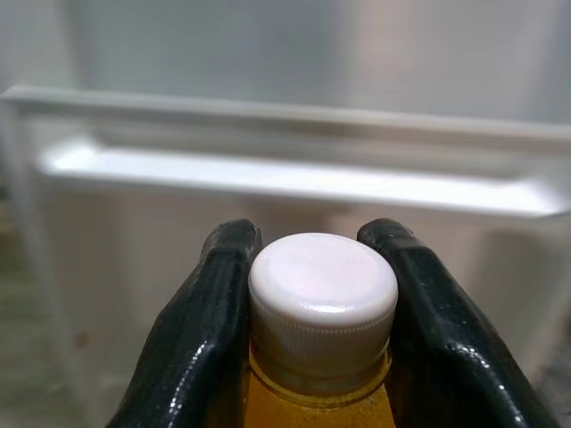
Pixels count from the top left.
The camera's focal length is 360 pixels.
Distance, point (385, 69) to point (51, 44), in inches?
8.7
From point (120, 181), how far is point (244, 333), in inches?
8.8
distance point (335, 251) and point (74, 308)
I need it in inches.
11.9
